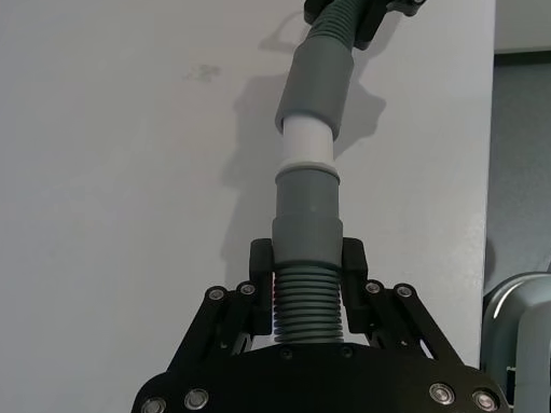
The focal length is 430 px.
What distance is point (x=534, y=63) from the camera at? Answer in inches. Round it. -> The camera is 54 in from point (x=534, y=63).
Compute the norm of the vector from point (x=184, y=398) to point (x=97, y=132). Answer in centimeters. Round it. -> They're about 29 cm apart.
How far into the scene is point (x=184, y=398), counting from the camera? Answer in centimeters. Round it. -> Roughly 10 cm.
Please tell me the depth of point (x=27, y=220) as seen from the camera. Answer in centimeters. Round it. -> 31 cm or so.
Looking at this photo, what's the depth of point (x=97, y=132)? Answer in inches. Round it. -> That's 14 in.
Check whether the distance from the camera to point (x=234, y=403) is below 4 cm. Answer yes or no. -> No
